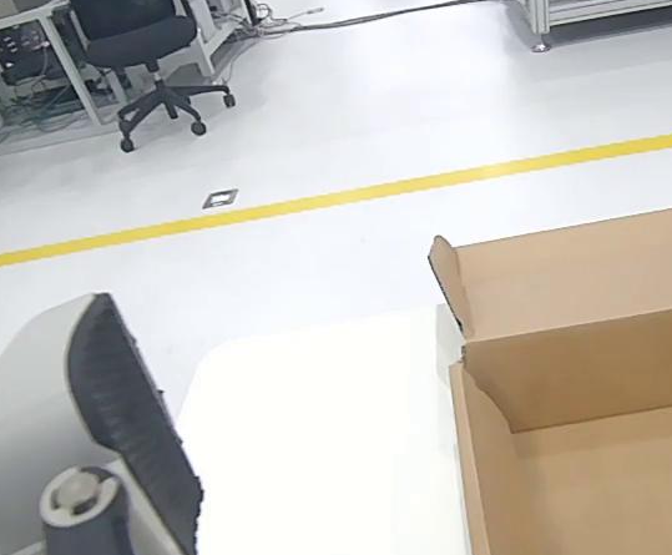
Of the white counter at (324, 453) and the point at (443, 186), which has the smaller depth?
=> the white counter at (324, 453)
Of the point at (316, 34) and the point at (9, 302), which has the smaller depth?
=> the point at (9, 302)
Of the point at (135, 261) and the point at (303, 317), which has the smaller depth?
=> the point at (303, 317)
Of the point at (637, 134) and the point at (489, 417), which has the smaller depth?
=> the point at (489, 417)
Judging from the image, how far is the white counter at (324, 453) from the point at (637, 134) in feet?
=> 6.6 ft
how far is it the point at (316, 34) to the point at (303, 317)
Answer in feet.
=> 9.0 ft
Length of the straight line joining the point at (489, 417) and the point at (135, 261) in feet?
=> 6.7 ft
